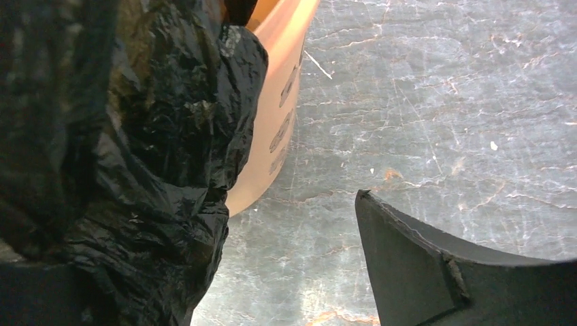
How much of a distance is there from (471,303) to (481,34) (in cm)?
42.4

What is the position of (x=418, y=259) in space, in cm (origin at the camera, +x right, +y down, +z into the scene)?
(3.6, 2.6, 7.9)

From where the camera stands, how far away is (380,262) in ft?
0.366

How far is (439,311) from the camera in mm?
69

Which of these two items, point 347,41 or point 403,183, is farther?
point 347,41

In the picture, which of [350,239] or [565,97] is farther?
[565,97]

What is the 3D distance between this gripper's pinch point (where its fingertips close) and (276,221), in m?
0.165

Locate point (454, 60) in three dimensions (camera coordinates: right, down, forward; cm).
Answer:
(20.7, -12.9, 36.1)

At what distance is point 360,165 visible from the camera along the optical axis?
324mm

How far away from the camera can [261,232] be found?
305 millimetres

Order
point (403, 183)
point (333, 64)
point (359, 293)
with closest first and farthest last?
point (359, 293)
point (403, 183)
point (333, 64)

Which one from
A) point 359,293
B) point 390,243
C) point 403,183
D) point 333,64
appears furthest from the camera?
point 333,64

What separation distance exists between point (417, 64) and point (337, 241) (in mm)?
237

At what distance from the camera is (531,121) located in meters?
0.338

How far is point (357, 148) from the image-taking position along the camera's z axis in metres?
0.330

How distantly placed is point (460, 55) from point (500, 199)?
181mm

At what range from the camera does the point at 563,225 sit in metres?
0.306

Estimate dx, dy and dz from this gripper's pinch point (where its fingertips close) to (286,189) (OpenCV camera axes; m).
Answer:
(0.001, 0.010, 0.168)

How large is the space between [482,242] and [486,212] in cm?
3.2

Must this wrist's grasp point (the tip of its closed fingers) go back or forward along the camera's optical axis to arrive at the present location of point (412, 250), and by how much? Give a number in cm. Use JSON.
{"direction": "back", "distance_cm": 6.7}

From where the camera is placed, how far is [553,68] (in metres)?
0.358

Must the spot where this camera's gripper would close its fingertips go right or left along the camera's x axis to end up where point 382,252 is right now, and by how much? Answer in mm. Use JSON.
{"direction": "right", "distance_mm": 37}

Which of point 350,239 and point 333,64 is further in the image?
point 333,64

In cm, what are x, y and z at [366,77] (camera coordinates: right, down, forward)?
(9.6, -10.5, 35.5)

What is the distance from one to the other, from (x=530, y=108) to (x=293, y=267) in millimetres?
331

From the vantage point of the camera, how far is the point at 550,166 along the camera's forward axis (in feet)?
1.061

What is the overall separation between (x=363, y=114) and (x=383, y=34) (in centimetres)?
11.6
